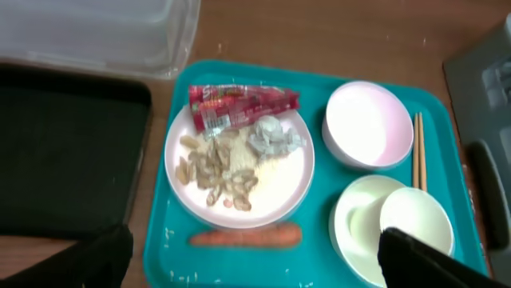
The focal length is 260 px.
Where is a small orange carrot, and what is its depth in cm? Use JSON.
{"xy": [243, 235], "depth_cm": 29.1}
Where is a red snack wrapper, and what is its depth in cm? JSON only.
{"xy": [239, 104], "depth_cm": 32.4}
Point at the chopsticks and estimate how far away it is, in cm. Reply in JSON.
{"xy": [419, 152], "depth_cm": 37.8}
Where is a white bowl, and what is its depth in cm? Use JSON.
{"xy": [356, 220], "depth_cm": 30.3}
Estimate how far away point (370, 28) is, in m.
0.460
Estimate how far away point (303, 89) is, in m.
0.391
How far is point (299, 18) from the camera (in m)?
0.444
